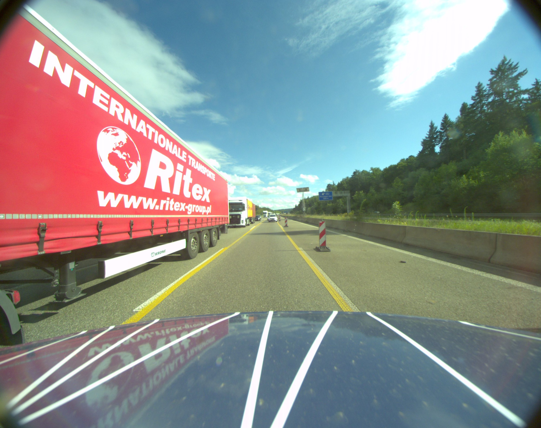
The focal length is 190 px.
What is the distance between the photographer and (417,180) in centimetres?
4793

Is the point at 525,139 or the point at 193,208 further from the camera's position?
the point at 525,139

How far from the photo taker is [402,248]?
27.1 ft

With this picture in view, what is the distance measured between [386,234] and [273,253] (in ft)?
21.5

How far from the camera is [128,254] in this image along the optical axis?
175 inches

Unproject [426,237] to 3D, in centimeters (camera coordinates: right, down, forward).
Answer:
(622, 86, 762)

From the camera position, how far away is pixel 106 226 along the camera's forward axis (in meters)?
3.22

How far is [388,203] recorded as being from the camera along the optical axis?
160 feet

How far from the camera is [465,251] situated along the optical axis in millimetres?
6113

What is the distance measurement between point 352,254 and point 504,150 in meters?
30.3

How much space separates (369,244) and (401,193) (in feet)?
167

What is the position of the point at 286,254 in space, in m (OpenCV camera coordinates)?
(0.60, 1.58, 7.78)

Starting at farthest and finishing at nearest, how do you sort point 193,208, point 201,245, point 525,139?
point 525,139, point 201,245, point 193,208

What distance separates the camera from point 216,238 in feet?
32.6

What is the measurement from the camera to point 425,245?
7.57 m

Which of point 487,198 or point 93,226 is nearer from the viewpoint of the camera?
point 93,226

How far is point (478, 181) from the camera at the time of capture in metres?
26.5

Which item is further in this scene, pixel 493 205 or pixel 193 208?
pixel 493 205

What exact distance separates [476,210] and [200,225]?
34.6 meters

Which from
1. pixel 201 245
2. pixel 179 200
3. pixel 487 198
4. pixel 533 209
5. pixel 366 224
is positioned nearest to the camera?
pixel 179 200

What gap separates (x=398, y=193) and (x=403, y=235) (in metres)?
42.2

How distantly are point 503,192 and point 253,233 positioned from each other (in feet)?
99.8

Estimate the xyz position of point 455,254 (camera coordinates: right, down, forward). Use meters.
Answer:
(6.10, 1.27, 6.29)
